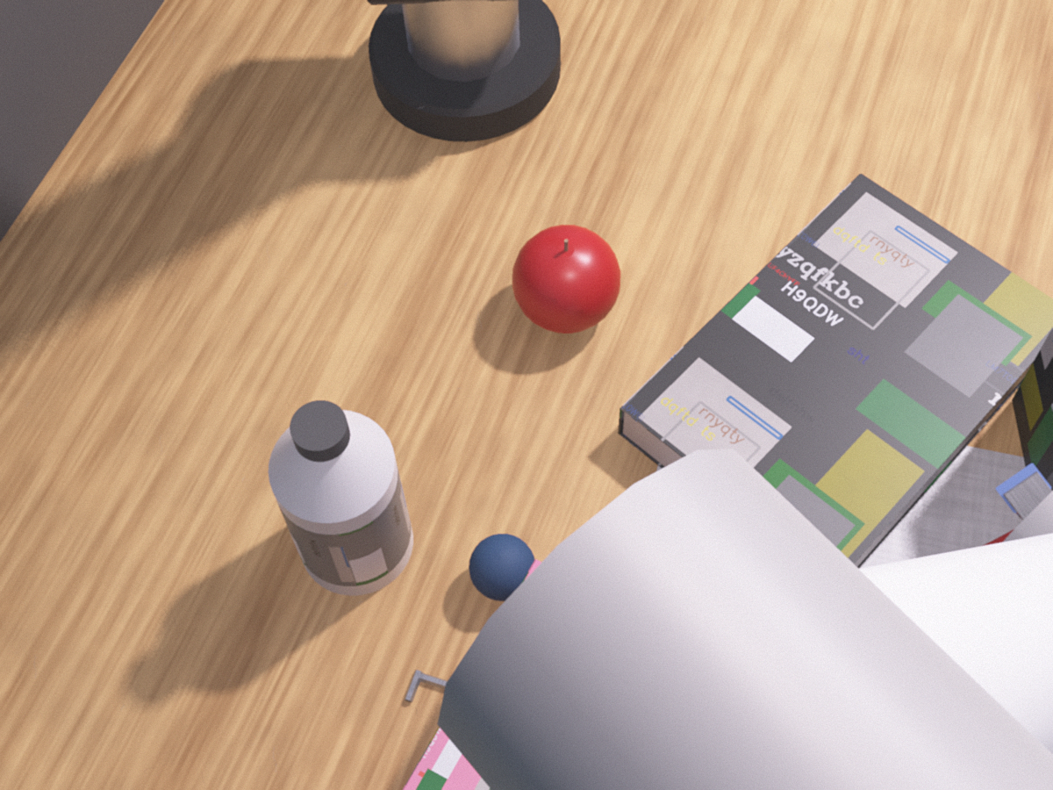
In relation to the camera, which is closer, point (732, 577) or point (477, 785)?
point (732, 577)

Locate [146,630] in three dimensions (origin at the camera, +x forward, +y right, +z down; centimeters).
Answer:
(83.9, -22.7, 14.1)

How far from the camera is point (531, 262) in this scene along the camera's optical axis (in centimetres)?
89.1

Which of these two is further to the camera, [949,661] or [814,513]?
[814,513]

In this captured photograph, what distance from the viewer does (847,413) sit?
2.818ft

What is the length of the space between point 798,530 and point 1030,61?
812mm

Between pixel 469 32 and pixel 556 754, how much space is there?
721mm

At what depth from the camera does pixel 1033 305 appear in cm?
89.4

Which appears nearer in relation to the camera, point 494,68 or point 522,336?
point 522,336

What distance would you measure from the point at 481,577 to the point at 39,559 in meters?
0.28

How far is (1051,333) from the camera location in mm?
825

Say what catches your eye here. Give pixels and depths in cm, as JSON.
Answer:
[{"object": "ball", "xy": [499, 565], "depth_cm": 81.2}]

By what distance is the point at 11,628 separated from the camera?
2.763 feet

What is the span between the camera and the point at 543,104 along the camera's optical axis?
1.02 metres

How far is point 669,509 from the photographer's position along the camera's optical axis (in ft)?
1.07

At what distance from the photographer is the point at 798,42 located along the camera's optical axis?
1.05 metres

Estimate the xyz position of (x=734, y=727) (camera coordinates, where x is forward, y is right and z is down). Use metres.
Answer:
(0.300, 0.045, 0.071)

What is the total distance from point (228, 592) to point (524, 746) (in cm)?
55.8
